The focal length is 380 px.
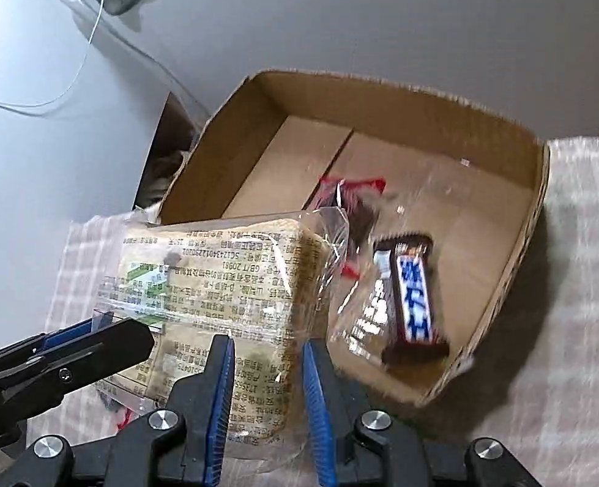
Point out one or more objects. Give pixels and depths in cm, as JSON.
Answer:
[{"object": "bread pack", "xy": [213, 289], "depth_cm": 13.4}]

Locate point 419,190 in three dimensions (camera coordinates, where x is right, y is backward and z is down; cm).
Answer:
(8.6, -26.0, -3.8)

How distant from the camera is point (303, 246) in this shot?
12.5 cm

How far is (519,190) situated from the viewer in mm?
224

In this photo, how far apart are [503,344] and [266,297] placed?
16.5 centimetres

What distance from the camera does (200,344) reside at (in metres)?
0.13

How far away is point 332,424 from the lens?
7.7 centimetres

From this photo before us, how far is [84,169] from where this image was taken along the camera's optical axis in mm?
570

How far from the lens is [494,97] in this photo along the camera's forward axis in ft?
2.28

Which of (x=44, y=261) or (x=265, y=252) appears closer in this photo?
(x=265, y=252)

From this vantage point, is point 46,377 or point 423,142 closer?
point 46,377

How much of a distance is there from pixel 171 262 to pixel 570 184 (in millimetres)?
257

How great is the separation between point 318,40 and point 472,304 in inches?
23.36

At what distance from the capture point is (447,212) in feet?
0.80

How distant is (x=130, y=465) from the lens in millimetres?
57

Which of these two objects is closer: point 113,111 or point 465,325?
point 465,325

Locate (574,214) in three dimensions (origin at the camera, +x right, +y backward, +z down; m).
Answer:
(0.187, -0.205, -0.021)

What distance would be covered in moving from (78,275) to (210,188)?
10.34 inches
